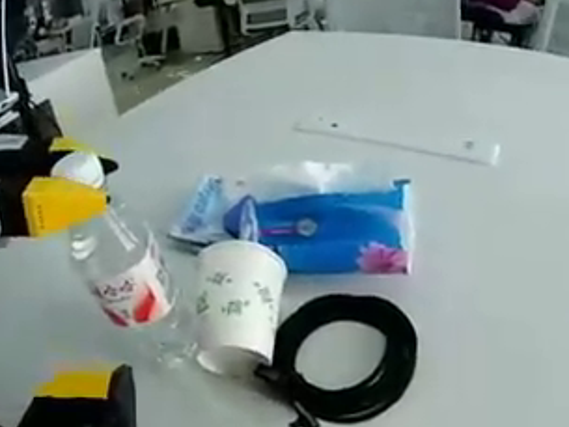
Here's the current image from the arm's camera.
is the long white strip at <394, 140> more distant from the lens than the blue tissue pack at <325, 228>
yes
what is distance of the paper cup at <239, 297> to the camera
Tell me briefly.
Around 273 millimeters.
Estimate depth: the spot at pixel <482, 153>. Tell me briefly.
Approximately 475 millimeters.
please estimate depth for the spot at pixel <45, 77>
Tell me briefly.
The camera is 1834 millimeters from the spot at pixel <45, 77>.
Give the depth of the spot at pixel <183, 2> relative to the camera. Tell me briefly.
Approximately 3909 millimeters.
